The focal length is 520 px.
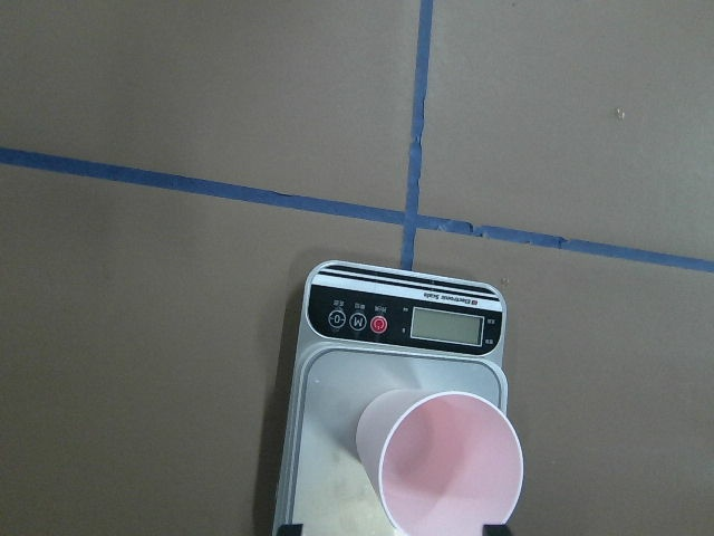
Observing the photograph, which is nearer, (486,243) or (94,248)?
(94,248)

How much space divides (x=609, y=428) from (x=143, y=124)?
1.366 feet

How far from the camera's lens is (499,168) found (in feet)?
1.331

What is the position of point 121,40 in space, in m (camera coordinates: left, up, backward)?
(0.157, 0.152, -0.343)

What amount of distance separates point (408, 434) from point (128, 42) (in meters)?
0.319

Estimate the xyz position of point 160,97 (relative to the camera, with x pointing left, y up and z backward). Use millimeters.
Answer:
(132, 116, -347)

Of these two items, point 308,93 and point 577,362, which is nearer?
point 308,93

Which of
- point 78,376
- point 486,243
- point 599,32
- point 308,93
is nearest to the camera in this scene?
point 78,376

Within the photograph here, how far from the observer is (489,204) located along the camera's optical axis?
1.317 feet

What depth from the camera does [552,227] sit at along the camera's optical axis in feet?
1.359

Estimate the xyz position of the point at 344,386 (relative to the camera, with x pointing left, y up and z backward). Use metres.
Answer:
(0.009, -0.074, -0.333)

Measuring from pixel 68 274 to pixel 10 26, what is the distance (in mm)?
162

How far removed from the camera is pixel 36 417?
0.318 m

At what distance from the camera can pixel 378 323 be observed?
1.161ft

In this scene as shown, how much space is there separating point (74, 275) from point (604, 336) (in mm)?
393

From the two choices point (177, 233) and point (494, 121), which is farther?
point (494, 121)

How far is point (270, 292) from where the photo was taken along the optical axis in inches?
14.04

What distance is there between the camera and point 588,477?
0.408 metres

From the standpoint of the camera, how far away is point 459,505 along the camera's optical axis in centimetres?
29.8

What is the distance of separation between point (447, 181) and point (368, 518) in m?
0.243

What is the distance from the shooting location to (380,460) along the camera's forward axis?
9.62 inches

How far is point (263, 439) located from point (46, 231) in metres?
0.193

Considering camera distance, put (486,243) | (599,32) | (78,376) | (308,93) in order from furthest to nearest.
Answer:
(599,32)
(486,243)
(308,93)
(78,376)
